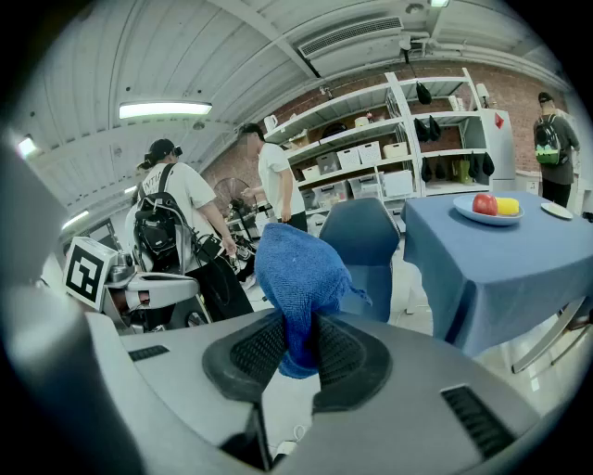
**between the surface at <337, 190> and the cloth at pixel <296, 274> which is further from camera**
surface at <337, 190>

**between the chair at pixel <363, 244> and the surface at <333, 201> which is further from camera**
surface at <333, 201>

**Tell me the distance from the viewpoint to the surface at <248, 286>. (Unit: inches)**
72.3

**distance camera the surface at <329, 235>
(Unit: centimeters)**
82.4

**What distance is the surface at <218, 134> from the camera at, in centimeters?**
260.5

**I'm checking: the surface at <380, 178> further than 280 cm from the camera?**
no

